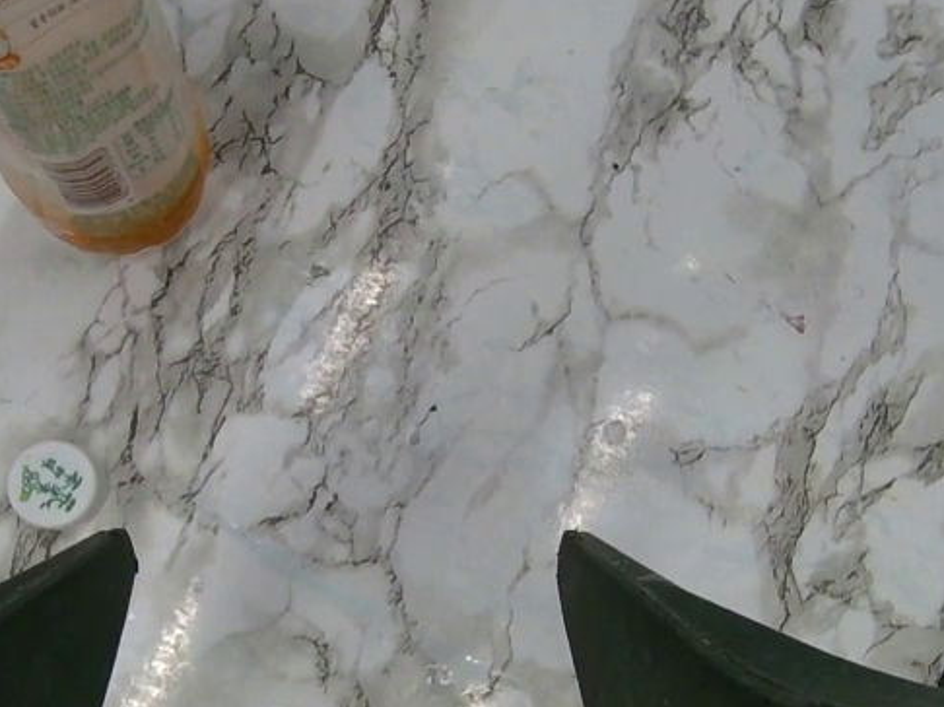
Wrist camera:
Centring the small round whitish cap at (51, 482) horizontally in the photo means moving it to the right.
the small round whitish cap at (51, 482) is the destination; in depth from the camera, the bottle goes farther
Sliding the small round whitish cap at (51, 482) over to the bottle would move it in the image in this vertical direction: up.
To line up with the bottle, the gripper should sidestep left.
